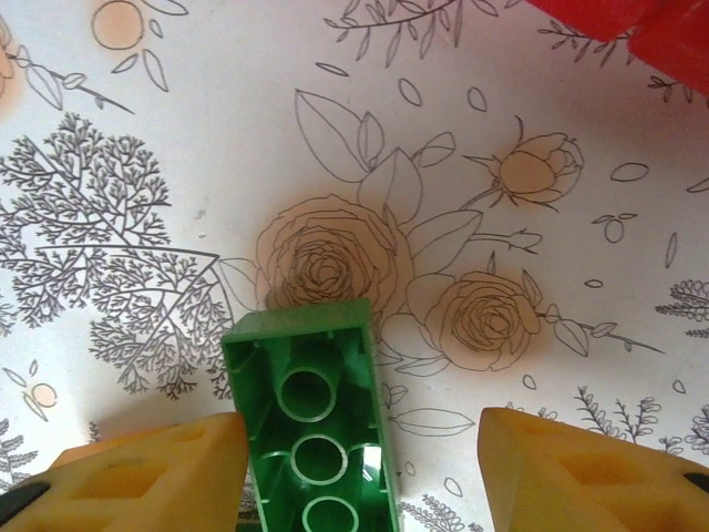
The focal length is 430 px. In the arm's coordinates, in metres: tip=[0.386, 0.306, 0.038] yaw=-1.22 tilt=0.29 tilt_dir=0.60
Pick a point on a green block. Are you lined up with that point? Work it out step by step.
Green block: at (299, 362)
Going straight down, the gripper lands at: (364, 415)
Error right in the picture ≈ -0.014 m
Error up in the picture ≈ 0.015 m
Picture right, in the arm's axes = (cos(yaw), sin(yaw)) = (cos(-1.22), sin(-1.22)) = (0.344, -0.939)
Picture up, in the arm's axes = (-sin(yaw), cos(yaw)) = (0.939, 0.344)
Move = error right × picture right + error up × picture up = -0.014 × (0.344, -0.939) + 0.015 × (0.939, 0.344) = (0.009, 0.018) m
Target = tip + move = (0.386, 0.306) + (0.009, 0.018) = (0.395, 0.324) m
Length of the move = √(0.009² + 0.018²) = 0.02012 m
Lined up (within 0.02 m)? 0.02012 ≥ 0.02, so no
